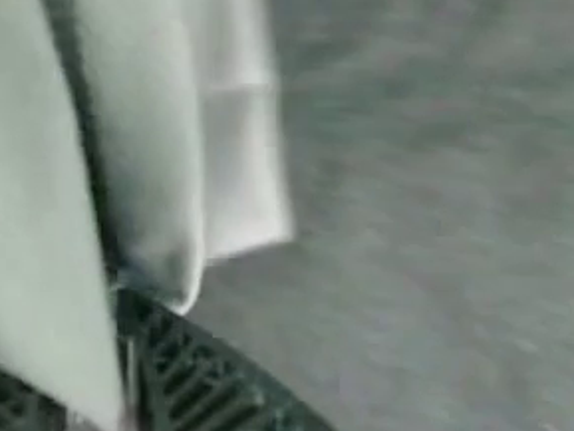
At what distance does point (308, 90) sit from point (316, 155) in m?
0.01

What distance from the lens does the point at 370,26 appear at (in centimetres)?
14.1

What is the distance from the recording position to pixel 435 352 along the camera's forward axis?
0.17m

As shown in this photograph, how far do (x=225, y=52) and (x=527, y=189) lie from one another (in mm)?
57

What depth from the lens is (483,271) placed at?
0.524ft

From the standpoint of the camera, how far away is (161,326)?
11.9 cm

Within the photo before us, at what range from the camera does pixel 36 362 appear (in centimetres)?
11.6

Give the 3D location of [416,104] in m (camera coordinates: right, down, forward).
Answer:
(0.021, -0.018, 0.147)

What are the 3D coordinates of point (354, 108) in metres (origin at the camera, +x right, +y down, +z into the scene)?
(0.011, -0.017, 0.146)

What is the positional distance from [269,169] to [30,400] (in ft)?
0.19

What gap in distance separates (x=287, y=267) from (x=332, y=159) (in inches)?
0.81

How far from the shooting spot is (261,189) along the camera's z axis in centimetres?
14.8

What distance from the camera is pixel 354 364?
164 millimetres

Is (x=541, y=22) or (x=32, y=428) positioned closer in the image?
(x=32, y=428)

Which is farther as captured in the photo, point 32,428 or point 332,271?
point 332,271

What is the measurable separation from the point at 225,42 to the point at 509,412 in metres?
0.09

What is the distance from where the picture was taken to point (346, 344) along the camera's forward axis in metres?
0.16

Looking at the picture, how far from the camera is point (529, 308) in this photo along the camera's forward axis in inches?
6.43

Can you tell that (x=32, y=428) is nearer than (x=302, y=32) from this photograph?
Yes

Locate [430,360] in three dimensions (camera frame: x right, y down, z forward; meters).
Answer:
(0.025, 0.026, 0.165)

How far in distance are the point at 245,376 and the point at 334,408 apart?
0.198 feet
